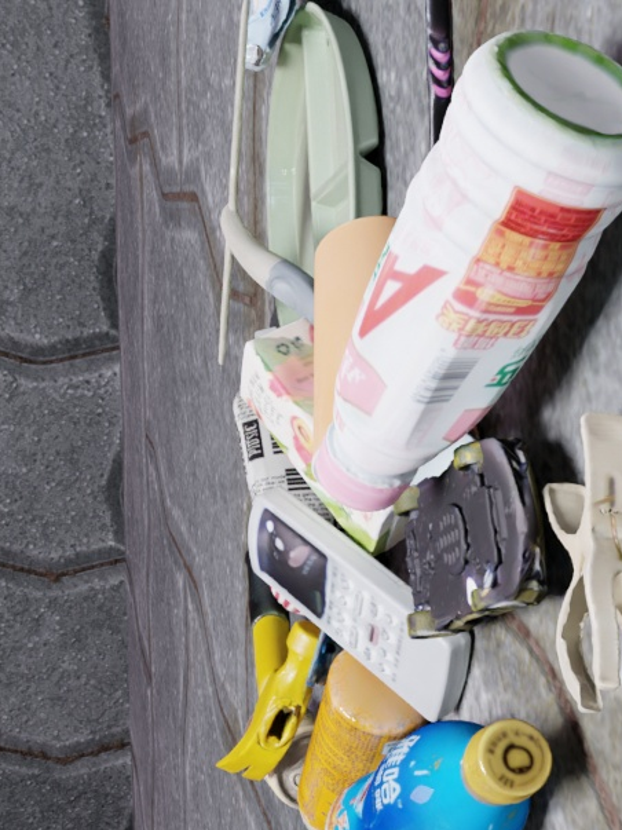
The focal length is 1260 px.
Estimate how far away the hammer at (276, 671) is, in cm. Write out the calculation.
Opposite edges: (250, 563), (216, 765)
Physical size across the line of sight ≈ 14.8 cm
Apparent size = √((250 − 216)² + (765 − 563)²) = 205 px
Depth = focal length × physical size ÷ apparent size = 1260 × 14.8 ÷ 205 = 91.0 cm
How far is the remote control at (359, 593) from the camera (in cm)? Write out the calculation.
Opposite edges: (249, 516), (464, 688)
Physical size across the line of sight ≈ 14.3 cm
Apparent size = √((464 − 249)² + (688 − 516)²) = 275 px
Depth = focal length × physical size ÷ apparent size = 1260 × 14.3 ÷ 275 = 65.5 cm
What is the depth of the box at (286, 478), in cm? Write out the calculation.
Opposite edges: (249, 407), (249, 614)
Physical size across the line of sight ≈ 12.6 cm
Apparent size = 614 − 407 = 207 px
Depth = focal length × physical size ÷ apparent size = 1260 × 12.6 ÷ 207 = 76.7 cm
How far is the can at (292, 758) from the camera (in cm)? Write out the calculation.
Opposite edges: (305, 716), (288, 807)
Physical size across the line of sight ≈ 6.6 cm
Apparent size = √((305 − 288)² + (807 − 716)²) = 93 px
Depth = focal length × physical size ÷ apparent size = 1260 × 6.6 ÷ 93 = 89.4 cm
